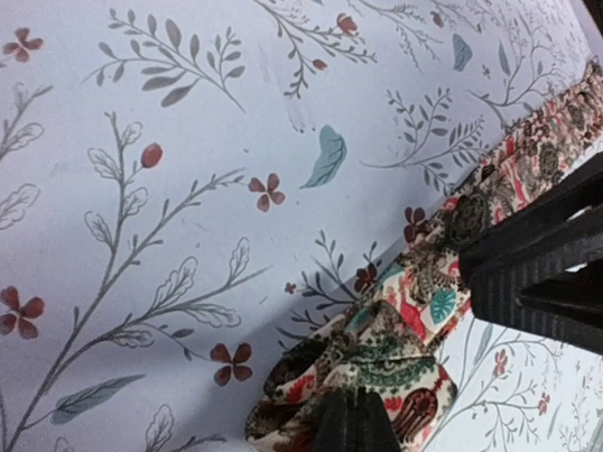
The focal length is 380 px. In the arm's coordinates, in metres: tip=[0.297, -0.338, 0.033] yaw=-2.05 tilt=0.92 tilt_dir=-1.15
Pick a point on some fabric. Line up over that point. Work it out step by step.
Fabric: pixel (377, 348)
Going straight down, the gripper lands at: (302, 388)
Error right in the image ≈ 0.009 m
Error up in the image ≈ 0.015 m
Image right, in the arm's axes = (cos(yaw), sin(yaw)) = (cos(-2.05), sin(-2.05)) = (-0.461, -0.887)
Image up, in the arm's axes = (-sin(yaw), cos(yaw)) = (0.887, -0.461)
Move = error right * image right + error up * image up = 0.009 * (-0.461, -0.887) + 0.015 * (0.887, -0.461) = (0.009, -0.015) m
Goal = tip + move = (0.297, -0.338) + (0.009, -0.015) = (0.306, -0.353) m
Distance to move = sqrt(0.009^2 + (-0.015)^2) = 0.017 m
Lined up already (within 0.02 m)? 0.017 < 0.02, so yes
